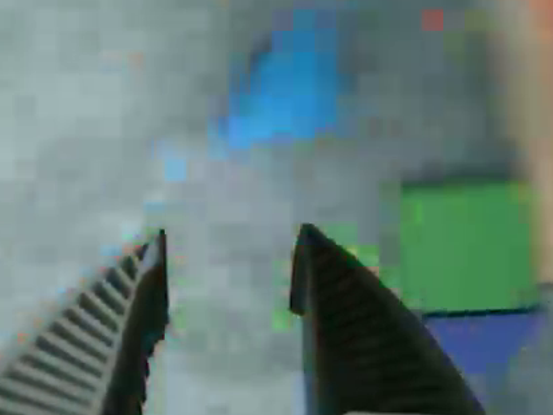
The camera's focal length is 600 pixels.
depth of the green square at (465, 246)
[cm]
17.3 cm
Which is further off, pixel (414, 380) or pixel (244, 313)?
pixel (244, 313)
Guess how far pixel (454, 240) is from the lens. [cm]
17.2 cm
